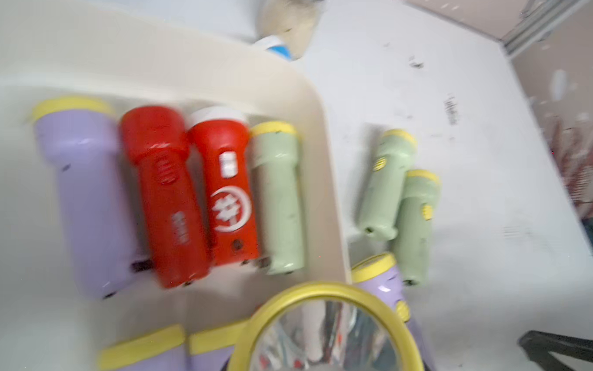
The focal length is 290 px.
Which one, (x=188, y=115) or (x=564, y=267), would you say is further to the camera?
(x=564, y=267)

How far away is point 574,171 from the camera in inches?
22.86

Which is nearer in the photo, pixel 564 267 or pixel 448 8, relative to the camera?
pixel 564 267

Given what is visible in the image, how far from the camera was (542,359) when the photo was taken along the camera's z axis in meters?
0.17

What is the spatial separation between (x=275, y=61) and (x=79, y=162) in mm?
154

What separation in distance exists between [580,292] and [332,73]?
51.9cm

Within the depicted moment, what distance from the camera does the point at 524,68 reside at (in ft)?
2.21

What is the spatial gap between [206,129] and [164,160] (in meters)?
0.04

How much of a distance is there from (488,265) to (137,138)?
1.394 ft

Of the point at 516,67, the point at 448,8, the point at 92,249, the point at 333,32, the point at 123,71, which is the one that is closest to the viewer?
the point at 92,249

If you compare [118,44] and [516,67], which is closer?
[118,44]

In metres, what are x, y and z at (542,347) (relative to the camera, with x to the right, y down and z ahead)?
(0.156, 0.096, 0.171)

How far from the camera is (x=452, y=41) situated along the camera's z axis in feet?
1.83

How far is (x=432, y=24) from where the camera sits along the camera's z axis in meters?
0.55

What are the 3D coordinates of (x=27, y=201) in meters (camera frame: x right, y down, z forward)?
(-0.178, 0.010, 0.212)

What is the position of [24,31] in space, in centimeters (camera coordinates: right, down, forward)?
(-17.4, -9.3, 20.6)

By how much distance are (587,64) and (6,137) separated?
0.90 metres

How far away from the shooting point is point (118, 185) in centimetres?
20.7

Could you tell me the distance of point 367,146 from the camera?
0.36 meters

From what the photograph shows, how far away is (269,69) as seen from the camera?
254 mm

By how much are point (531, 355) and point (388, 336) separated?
0.18 metres

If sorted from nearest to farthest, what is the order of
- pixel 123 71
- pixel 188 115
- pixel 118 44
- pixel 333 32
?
pixel 118 44 → pixel 123 71 → pixel 188 115 → pixel 333 32

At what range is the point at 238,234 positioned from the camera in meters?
0.23
